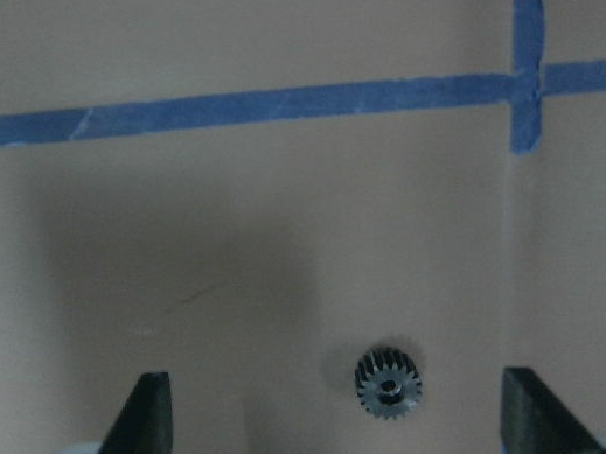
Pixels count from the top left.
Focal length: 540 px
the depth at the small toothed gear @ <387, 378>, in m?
I'd estimate 0.182m.

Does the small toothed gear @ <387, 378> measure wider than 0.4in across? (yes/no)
Yes

